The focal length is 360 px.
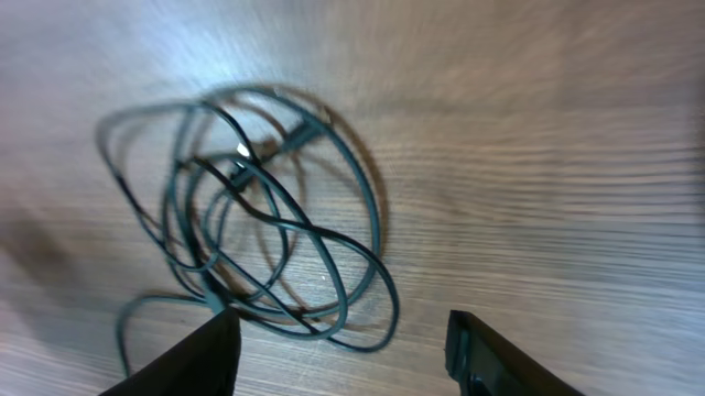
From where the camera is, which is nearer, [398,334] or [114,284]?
[398,334]

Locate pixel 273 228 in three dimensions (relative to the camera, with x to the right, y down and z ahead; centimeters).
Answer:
(-4.1, 1.7, 19.7)

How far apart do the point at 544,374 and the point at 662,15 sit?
0.127 meters

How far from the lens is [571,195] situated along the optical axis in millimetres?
143

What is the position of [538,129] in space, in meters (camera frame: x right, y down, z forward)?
(0.074, -0.027, 0.139)

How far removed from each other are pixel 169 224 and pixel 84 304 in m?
0.136

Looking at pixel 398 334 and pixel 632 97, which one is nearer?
pixel 632 97

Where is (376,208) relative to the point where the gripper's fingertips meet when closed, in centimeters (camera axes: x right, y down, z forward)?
(1.3, -2.9, 7.8)

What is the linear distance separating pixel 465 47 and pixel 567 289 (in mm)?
112

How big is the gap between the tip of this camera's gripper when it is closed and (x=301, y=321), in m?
0.127

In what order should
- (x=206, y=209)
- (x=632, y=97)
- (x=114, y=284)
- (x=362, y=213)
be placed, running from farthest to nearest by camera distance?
(x=114, y=284) > (x=206, y=209) > (x=362, y=213) > (x=632, y=97)

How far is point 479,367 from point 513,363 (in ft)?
0.045

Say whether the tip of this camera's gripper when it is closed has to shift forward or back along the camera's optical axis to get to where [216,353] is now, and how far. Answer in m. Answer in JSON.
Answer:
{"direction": "back", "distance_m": 0.018}

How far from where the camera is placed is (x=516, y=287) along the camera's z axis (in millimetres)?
163

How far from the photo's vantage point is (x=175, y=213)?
0.218 m

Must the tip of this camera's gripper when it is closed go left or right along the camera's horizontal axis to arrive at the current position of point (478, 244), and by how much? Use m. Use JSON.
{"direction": "right", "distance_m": 0.059}

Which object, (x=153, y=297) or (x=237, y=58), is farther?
(x=153, y=297)

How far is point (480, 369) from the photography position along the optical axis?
0.251 feet

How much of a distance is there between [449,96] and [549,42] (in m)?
0.039

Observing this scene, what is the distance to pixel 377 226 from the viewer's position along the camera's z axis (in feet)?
0.570

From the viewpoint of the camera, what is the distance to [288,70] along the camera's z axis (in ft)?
0.544

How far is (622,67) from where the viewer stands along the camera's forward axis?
0.409 feet

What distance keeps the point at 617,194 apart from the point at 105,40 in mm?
260

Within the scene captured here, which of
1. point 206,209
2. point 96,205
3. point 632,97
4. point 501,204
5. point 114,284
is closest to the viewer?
point 632,97

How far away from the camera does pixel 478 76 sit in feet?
0.462

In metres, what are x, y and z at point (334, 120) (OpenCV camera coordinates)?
(-0.007, -0.036, 0.166)

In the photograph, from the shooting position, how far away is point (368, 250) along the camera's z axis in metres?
0.181
